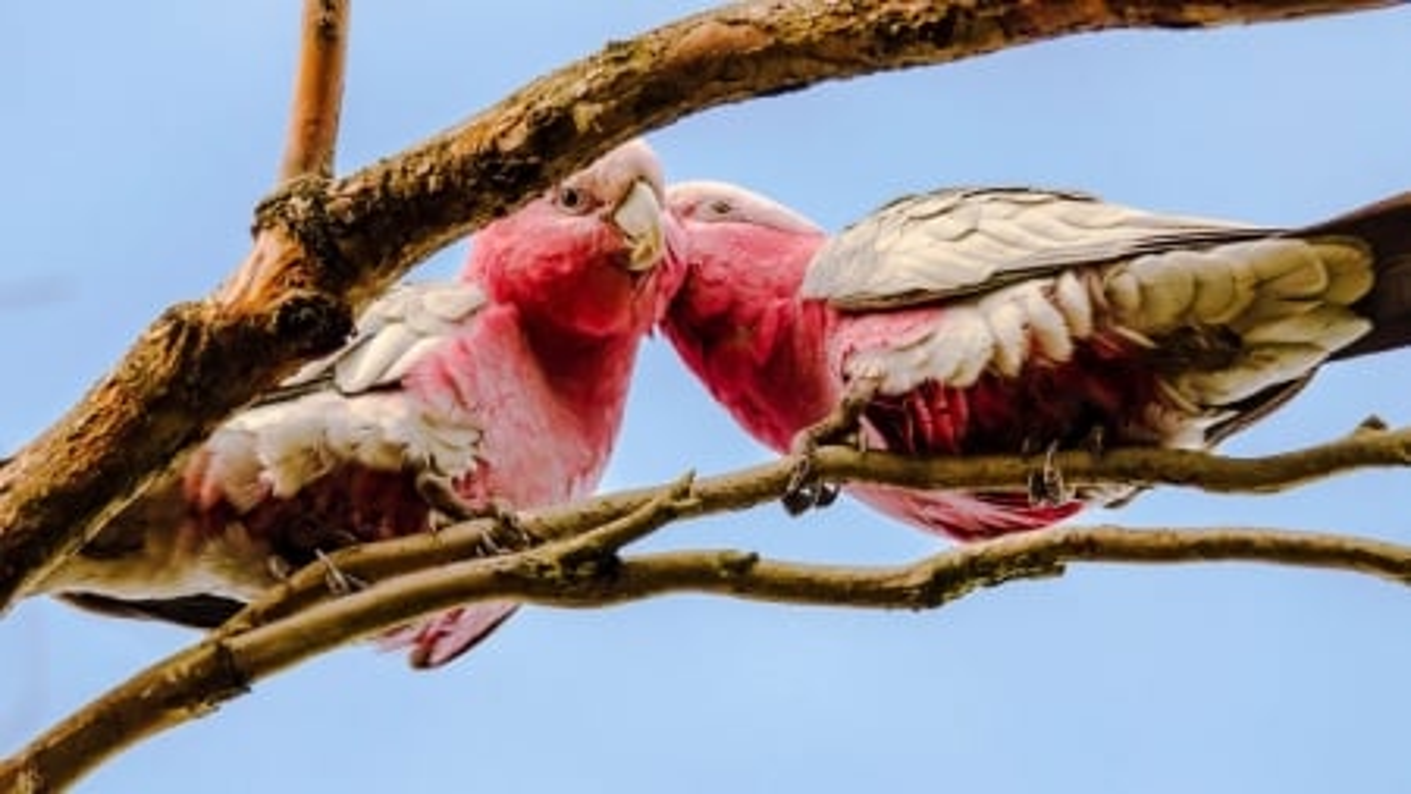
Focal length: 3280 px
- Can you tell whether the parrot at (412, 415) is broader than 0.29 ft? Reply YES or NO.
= YES
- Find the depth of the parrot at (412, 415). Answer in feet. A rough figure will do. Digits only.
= 4
